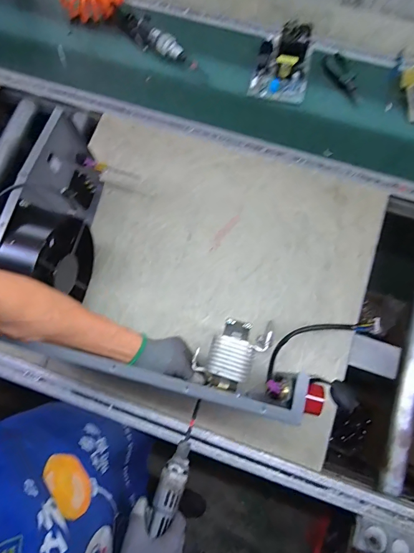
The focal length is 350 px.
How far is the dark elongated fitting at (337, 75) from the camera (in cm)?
86.2
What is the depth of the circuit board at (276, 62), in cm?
84.9
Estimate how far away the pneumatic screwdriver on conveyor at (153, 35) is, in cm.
89.4
